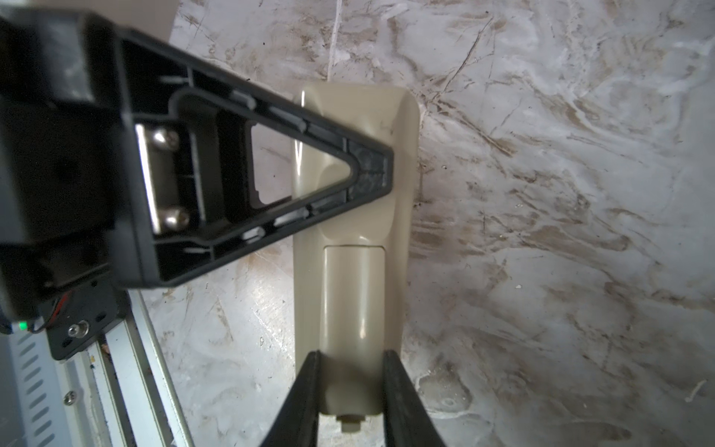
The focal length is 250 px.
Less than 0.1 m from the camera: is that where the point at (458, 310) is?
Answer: no
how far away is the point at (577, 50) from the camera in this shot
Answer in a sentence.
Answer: Seen from the camera, the point at (577, 50) lies at a depth of 0.224 m.
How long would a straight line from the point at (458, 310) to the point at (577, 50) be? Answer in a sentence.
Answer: Going straight from the point at (458, 310) to the point at (577, 50) covers 0.241 m.
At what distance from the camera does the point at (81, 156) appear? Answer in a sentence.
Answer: The depth of the point at (81, 156) is 0.061 m.
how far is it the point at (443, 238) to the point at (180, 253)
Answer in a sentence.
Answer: The distance of the point at (443, 238) from the point at (180, 253) is about 0.177 m.
